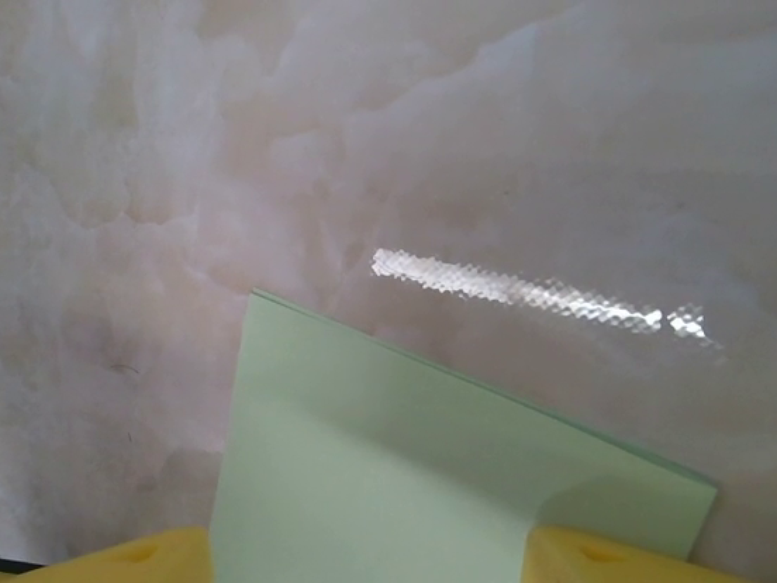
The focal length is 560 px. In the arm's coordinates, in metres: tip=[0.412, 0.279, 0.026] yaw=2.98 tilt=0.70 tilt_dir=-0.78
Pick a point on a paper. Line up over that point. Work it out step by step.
Paper: pixel (437, 479)
Spot straight below the gripper: (417, 521)
Offset right in the picture ≈ 0.004 m
Offset up in the picture ≈ 0.009 m
Picture right, in the arm's axes = (cos(yaw), sin(yaw)) = (cos(2.98), sin(2.98)) = (-0.987, 0.161)
Picture up, in the arm's axes = (-sin(yaw), cos(yaw)) = (-0.161, -0.987)
Move = offset right × picture right + offset up × picture up = 0.004 × (-0.987, 0.161) + 0.009 × (-0.161, -0.987) = (-0.005, -0.008) m
Target = tip + move = (0.412, 0.279) + (-0.005, -0.008) = (0.407, 0.271) m
Distance to move = √((-0.005)² + (-0.008)²) = 0.009 m
Lined up already (within 0.02 m)? 0.009 < 0.02, so yes
